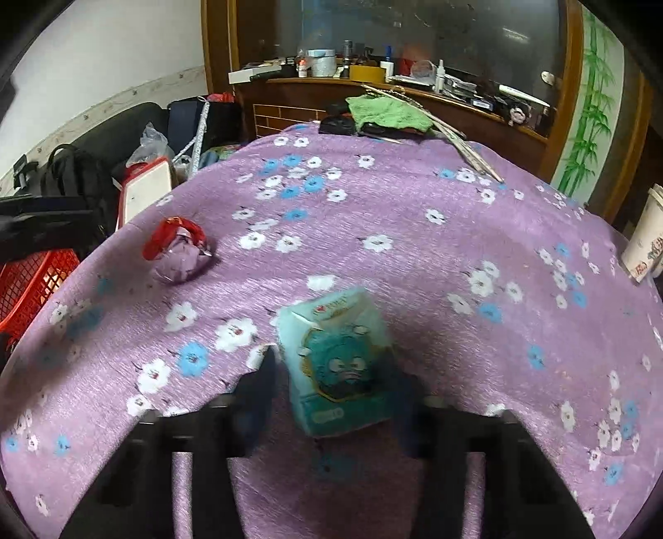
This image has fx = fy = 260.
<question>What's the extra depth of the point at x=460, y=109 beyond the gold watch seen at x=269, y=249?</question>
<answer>I don't see any gold watch in this image.</answer>
<question>how far away is the wrapper seen at x=177, y=251 from the camera in this shot</question>
<answer>Looks like 16.2cm.</answer>
<question>Distance between the point at x=444, y=86 and the teal tissue pack seen at x=337, y=358 please</question>
<answer>approx 75.9cm</answer>
<question>What is the distance between the camera and the point at x=464, y=200?</question>
<answer>I'd say 24.6cm.</answer>
